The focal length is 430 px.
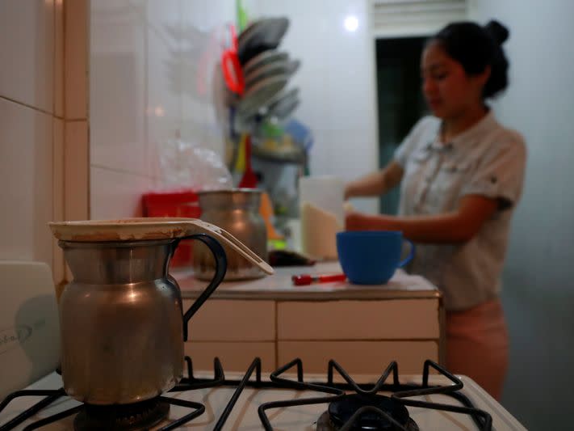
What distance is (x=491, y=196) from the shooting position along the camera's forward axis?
113 centimetres

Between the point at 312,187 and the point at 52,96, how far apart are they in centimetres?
66

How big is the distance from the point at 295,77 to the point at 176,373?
1.91 m

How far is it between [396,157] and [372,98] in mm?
574

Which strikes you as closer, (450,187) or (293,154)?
(450,187)

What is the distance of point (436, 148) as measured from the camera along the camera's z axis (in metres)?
1.35

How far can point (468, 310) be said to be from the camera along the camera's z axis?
1.21 meters

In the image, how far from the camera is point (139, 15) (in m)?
0.86

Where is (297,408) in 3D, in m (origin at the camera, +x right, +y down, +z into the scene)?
(0.01, 0.20, 0.44)

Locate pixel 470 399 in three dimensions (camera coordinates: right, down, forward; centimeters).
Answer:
(19, 19, 45)

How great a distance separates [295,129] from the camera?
202 centimetres

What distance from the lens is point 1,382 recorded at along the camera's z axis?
1.48 feet

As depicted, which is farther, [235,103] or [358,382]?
[235,103]

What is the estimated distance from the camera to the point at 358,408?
1.26 ft

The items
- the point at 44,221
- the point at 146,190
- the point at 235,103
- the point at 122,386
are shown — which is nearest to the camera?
the point at 122,386

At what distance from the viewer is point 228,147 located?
5.13 feet

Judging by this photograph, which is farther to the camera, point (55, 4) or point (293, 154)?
point (293, 154)

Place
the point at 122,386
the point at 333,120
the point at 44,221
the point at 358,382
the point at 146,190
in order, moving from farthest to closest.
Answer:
the point at 333,120, the point at 146,190, the point at 44,221, the point at 358,382, the point at 122,386

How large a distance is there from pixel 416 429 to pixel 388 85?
2.15 m

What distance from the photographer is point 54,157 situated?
63 centimetres

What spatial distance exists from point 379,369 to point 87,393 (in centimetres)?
44

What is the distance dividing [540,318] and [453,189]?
27.0 inches

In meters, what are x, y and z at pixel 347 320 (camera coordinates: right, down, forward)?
(0.10, 0.17, 0.67)
